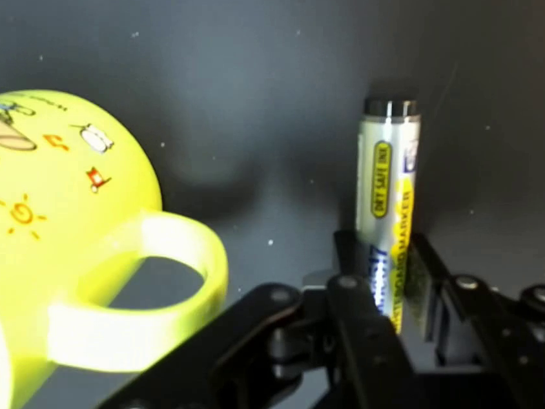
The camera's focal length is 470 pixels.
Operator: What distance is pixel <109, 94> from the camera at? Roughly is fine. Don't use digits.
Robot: Seventeen centimetres
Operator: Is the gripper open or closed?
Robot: The gripper is open, with its fingers on either side of the object between them.
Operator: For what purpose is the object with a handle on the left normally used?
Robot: It is normally used for holding and drinking beverages.
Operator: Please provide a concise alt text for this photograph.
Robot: A robotic gripper is positioned at a marker on a dark surface, with a yellow mug to the left.
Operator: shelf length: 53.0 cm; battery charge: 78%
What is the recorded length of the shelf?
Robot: The recorded length of the shelf is 53.0 cm.
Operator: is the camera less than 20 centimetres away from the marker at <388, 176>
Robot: Yep
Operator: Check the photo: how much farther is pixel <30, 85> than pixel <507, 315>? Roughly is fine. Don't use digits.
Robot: Seven centimetres
